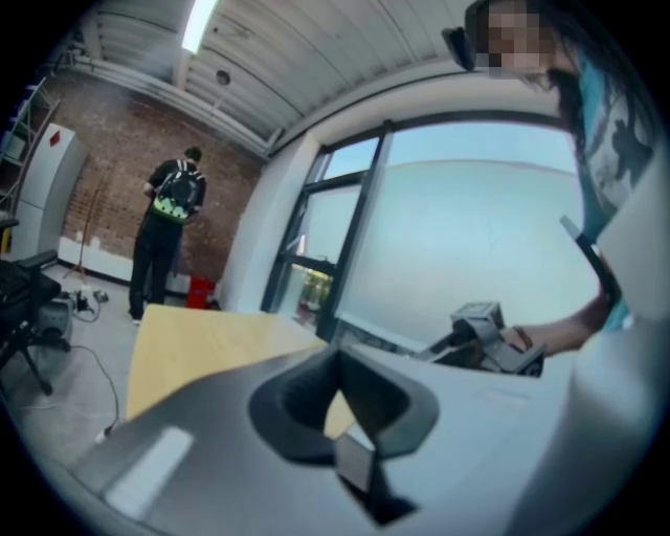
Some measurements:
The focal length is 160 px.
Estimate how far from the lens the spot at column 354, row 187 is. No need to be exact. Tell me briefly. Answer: That's 1.4 meters.
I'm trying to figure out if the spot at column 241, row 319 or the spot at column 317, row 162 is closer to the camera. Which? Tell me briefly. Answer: That's the spot at column 241, row 319.
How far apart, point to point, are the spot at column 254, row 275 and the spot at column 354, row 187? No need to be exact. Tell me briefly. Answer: Straight line: 1.4 meters.
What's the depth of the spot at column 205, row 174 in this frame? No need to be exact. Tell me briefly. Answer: 1.8 meters, roughly.
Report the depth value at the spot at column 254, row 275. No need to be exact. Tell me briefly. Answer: Somewhere near 1.6 meters.
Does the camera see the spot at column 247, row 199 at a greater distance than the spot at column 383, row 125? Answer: yes
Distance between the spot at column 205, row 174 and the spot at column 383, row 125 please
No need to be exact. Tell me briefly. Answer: Just about 2.5 meters.
